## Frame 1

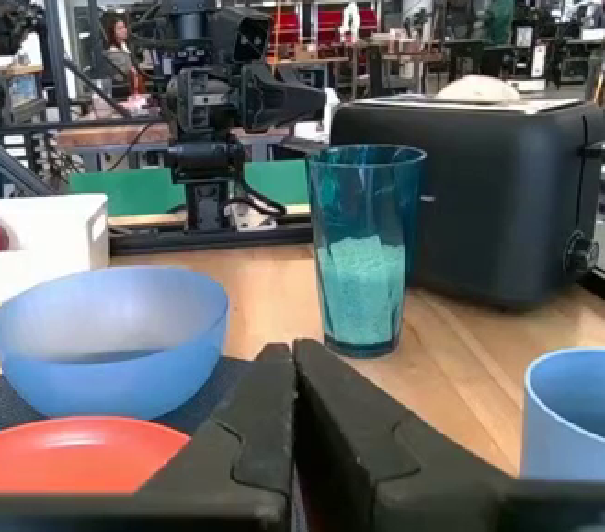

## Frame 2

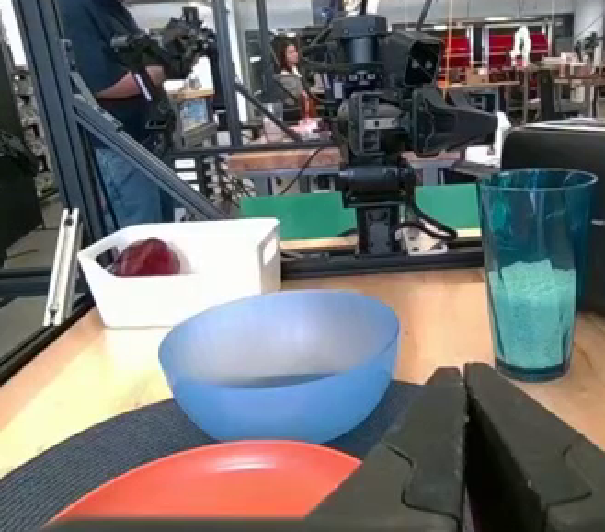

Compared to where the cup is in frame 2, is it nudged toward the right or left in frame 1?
left
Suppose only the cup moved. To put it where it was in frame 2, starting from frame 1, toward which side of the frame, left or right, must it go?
right
